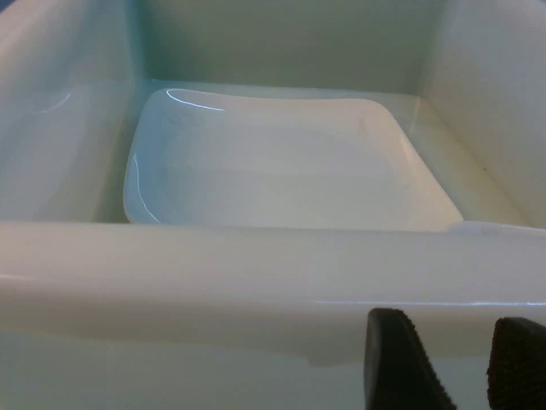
Say whether the spot at pixel (167, 258) sits closer to the lens than the spot at pixel (165, 87) does. Yes or no?
Answer: yes
Work out how far the spot at pixel (167, 258) is from the spot at pixel (327, 255).
Answer: 0.039 m
how far is it the spot at pixel (336, 175) to the spot at pixel (44, 392)
Answer: 0.285 m
At what distance from the camera does the spot at pixel (44, 392) appear?
Answer: 0.189 m
Compute the norm of the vector from the spot at pixel (165, 87) to the spot at pixel (509, 35).
Answer: 0.325 m
